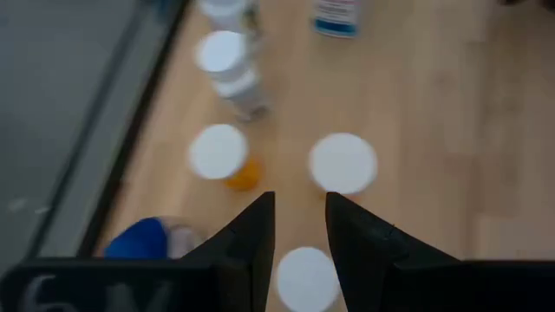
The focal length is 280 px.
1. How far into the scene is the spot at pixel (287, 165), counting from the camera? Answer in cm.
Approximately 27.2 cm.
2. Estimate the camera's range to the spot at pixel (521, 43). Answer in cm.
The spot at pixel (521, 43) sits about 41.8 cm away.
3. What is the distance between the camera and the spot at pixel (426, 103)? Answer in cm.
41.7 cm.
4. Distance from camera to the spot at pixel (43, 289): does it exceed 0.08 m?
no
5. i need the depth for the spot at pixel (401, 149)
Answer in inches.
Maybe 10.0 in.
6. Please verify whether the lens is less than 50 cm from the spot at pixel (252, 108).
yes
